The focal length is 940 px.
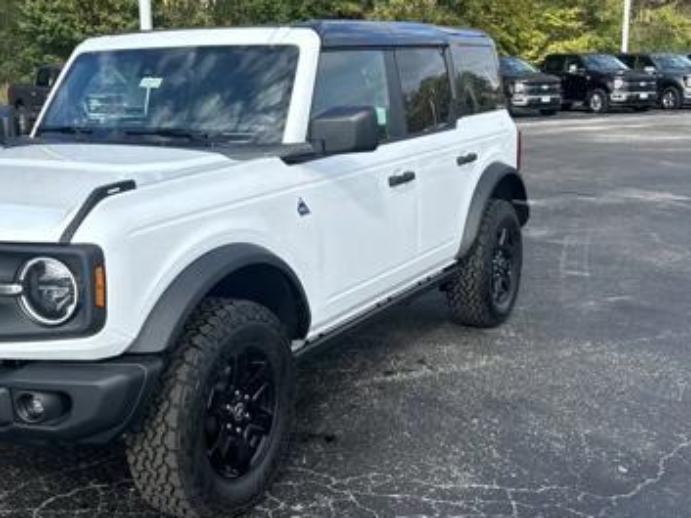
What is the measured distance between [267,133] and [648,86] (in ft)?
84.4

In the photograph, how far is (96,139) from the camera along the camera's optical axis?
14.1 feet

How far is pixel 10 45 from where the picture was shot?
2832cm

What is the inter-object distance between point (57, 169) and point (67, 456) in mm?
1366

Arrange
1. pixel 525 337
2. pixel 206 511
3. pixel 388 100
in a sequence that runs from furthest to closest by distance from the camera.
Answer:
pixel 525 337 → pixel 388 100 → pixel 206 511

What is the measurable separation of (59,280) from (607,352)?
3.85 m

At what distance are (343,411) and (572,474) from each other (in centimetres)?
118

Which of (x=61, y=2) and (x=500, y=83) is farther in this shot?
(x=61, y=2)

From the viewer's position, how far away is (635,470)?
4.18 meters

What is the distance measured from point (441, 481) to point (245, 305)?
3.90ft

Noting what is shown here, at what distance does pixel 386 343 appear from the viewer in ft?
19.4

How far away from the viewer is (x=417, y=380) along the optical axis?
17.2 feet

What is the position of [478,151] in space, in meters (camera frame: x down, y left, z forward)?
(-0.65, -0.79, 5.71)

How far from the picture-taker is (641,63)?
2883 cm

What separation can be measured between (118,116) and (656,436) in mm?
2955

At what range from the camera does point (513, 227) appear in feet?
20.4

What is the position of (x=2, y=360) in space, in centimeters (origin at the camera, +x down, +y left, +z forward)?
(34, 115, 307)

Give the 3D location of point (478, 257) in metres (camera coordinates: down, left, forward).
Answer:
(-0.01, -0.80, 5.79)

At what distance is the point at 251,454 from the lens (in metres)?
3.71

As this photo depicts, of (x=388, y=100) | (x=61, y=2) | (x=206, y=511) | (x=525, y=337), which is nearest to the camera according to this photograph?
(x=206, y=511)

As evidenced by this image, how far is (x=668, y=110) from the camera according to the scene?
94.3 ft

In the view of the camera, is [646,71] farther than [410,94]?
Yes

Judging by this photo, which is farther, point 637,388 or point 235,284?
point 637,388
